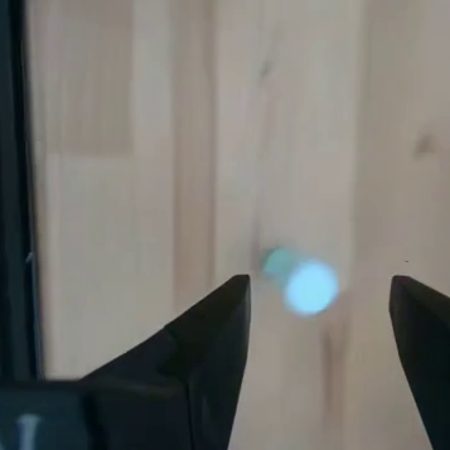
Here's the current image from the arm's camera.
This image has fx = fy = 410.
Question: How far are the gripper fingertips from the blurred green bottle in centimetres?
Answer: The fingertips are 9.9 cm from the blurred green bottle.

